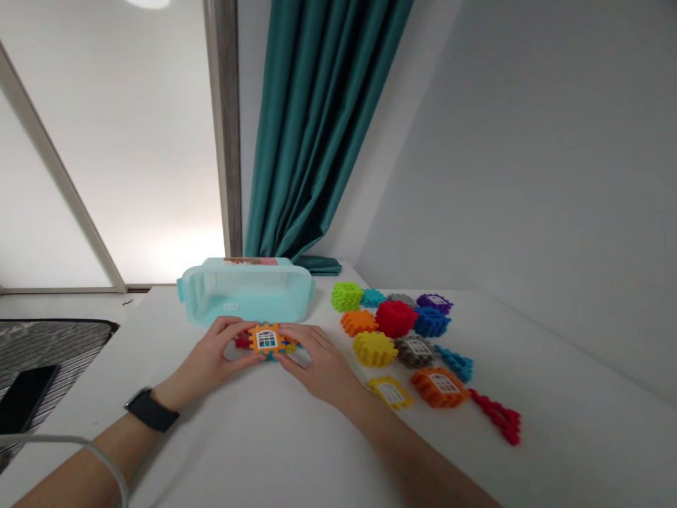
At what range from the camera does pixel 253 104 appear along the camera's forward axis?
74.5 centimetres

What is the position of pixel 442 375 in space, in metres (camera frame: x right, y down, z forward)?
(0.148, 0.249, 0.417)

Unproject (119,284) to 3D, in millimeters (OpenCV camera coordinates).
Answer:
(-1430, 281, 1097)

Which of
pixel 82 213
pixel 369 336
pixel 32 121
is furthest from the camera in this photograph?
pixel 82 213

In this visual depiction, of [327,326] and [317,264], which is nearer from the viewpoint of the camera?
[327,326]

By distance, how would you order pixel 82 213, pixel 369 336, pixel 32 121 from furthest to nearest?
pixel 82 213
pixel 32 121
pixel 369 336

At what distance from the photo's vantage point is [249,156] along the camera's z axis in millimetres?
841

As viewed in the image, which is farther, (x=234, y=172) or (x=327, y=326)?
(x=234, y=172)

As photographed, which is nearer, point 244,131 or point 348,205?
point 244,131

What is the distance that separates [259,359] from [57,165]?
50.28 inches

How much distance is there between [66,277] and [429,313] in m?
2.065

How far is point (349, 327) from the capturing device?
0.471 m

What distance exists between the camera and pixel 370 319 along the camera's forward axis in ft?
1.583

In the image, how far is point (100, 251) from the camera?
2.972ft

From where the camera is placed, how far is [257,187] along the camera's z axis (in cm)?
79.1

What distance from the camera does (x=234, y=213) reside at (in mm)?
960

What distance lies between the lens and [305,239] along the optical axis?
1.075m

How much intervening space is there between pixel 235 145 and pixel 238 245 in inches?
23.76

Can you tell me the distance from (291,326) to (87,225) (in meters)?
1.337

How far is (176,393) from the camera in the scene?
22.4 centimetres

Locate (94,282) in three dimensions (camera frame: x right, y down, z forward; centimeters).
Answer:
(-161.8, 26.7, 105.3)

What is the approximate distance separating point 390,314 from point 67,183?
1.398 meters

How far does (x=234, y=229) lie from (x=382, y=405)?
3.217ft
